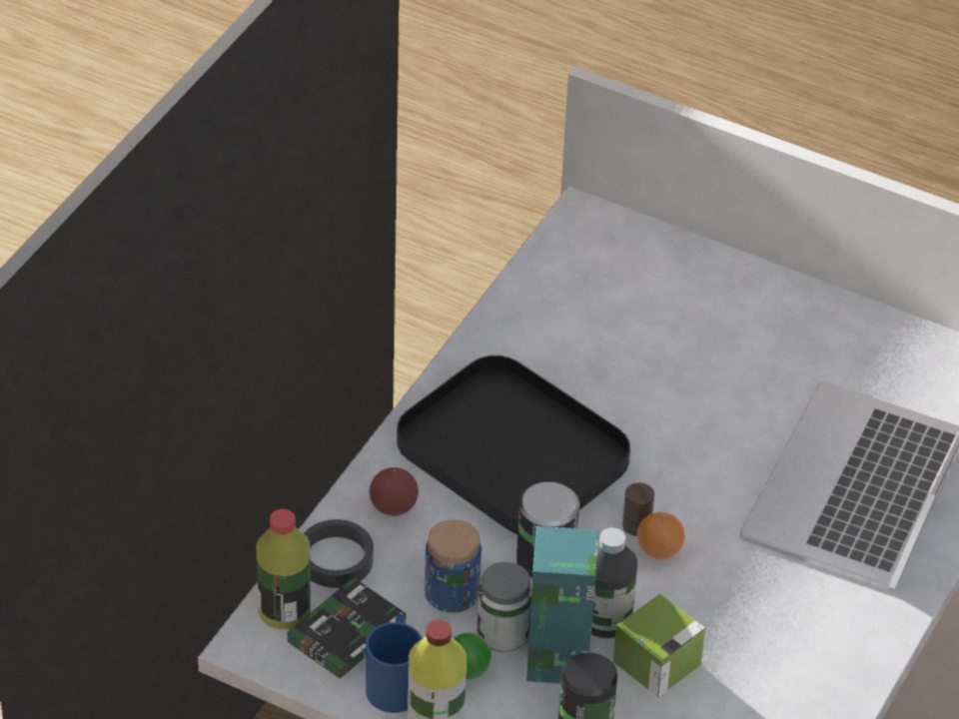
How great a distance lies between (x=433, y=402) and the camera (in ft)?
13.843

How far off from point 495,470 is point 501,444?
4.7 cm

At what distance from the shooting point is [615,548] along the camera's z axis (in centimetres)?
386.2

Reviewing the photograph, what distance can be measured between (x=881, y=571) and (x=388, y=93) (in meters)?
1.062

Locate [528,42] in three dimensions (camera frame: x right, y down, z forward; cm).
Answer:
(9.5, -61.0, 620.0)

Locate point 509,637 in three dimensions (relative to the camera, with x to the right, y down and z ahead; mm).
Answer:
(37, 337, 3906)

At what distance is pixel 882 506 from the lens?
4.103 meters

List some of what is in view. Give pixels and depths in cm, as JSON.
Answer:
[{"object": "tray", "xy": [509, 438], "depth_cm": 418.2}, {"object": "box", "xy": [658, 645], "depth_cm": 385.4}]

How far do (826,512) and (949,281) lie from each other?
0.411m

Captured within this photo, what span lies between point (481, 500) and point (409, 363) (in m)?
1.505

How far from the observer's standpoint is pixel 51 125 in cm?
598.7

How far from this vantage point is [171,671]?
4.629 meters

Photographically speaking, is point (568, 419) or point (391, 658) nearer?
point (391, 658)

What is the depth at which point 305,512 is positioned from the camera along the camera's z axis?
16.035 ft

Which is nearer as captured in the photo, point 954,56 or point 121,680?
point 121,680

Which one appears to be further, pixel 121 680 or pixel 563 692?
pixel 121 680

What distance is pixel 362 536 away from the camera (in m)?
4.029

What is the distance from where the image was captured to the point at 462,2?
20.606 ft
